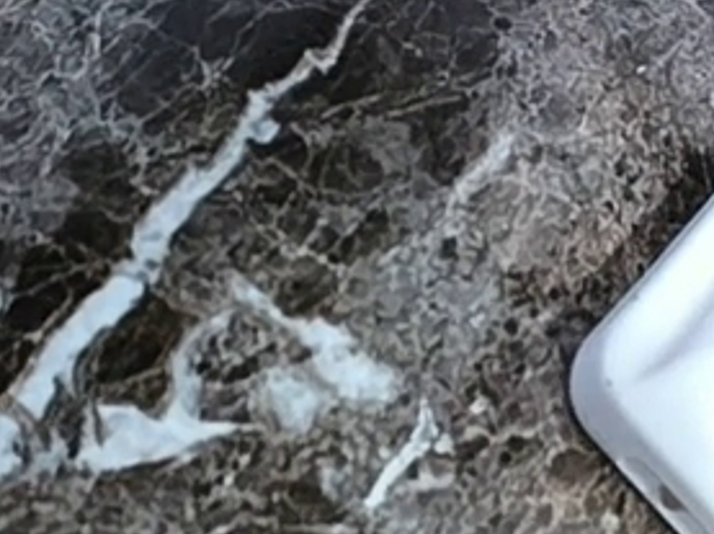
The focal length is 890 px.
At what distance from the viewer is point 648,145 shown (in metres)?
0.150

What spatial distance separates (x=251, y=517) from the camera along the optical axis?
0.111 m

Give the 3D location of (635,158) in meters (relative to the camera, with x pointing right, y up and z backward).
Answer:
(0.049, 0.018, -0.148)

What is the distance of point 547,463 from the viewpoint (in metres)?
0.122

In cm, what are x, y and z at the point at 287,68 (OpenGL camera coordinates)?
(-1.1, 3.2, -14.1)

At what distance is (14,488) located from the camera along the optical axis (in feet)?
0.347

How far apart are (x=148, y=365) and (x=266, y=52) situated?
5.6 cm

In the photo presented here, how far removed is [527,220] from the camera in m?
0.138

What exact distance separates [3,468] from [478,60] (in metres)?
0.101

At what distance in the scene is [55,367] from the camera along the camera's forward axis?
0.113 meters

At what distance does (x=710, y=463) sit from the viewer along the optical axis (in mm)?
109

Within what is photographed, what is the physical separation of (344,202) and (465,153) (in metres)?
0.023

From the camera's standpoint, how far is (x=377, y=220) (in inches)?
5.23

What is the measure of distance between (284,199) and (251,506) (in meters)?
0.046

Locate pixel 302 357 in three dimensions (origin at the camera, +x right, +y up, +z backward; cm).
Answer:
(-0.7, -1.2, -12.2)

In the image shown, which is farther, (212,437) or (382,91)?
(382,91)

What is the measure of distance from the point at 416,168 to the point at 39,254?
0.059 metres

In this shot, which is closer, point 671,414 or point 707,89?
point 671,414

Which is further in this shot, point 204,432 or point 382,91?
point 382,91

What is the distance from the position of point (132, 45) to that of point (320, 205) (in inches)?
1.62

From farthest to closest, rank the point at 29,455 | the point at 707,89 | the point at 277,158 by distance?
the point at 707,89 > the point at 277,158 > the point at 29,455

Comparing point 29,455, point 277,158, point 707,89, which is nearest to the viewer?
point 29,455

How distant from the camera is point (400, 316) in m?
0.127
